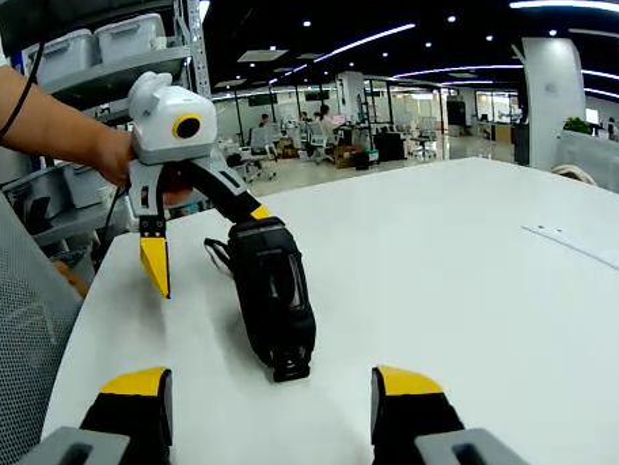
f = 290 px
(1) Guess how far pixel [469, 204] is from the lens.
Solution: 0.457 m
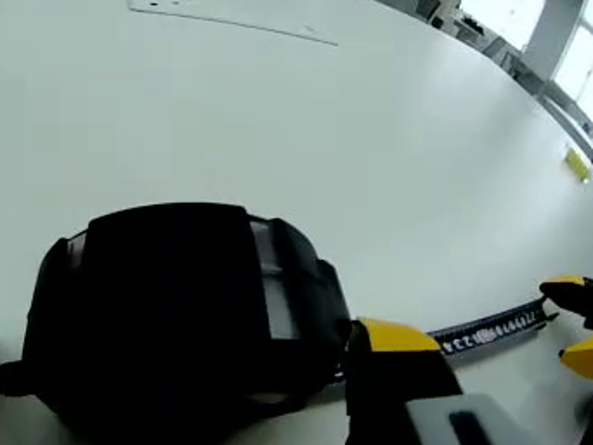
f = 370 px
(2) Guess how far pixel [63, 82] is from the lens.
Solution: 0.202 m
